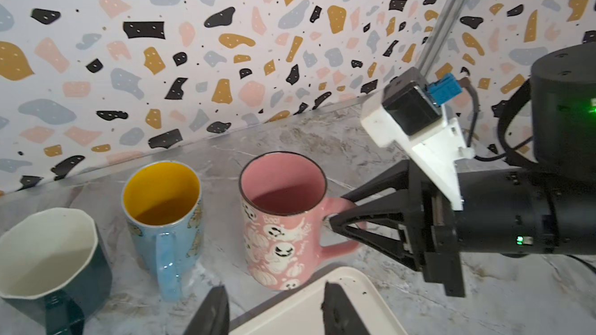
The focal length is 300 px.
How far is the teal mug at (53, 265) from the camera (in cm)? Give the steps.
Physical span ~ 11.1 cm
Endpoints: (14, 226), (97, 309)
Span in the image = sqrt((97 - 14)**2 + (309 - 226)**2) = 117 px
Depth = focal length * physical span / span in the image = 300 * 11.1 / 117 = 28.5 cm
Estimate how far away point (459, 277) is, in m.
0.21
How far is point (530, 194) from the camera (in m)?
0.20
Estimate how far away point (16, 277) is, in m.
0.28
